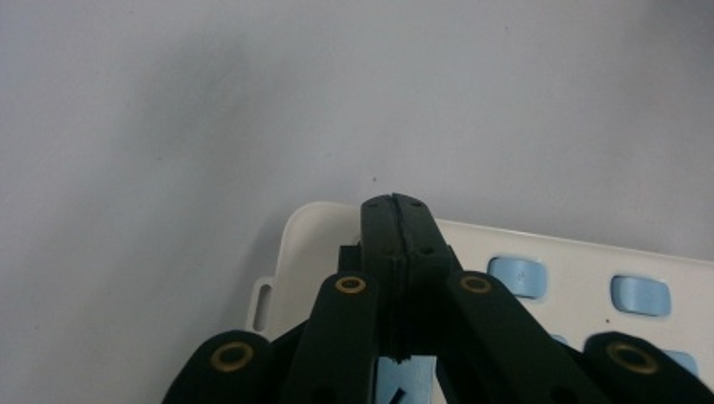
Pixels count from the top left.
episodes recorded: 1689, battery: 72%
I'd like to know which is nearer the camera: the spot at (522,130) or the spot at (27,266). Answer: the spot at (27,266)
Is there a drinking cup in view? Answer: No
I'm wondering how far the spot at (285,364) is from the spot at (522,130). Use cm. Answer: 14.9 cm
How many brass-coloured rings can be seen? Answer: Four
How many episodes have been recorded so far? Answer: 1689 episodes have been recorded.
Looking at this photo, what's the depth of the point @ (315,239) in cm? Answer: 11.4 cm
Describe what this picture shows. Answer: A closed black gripper is held over a white plastic object with light blue button-like parts, which lies on a pale grey surface.
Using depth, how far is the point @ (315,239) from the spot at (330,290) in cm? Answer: 4.5 cm
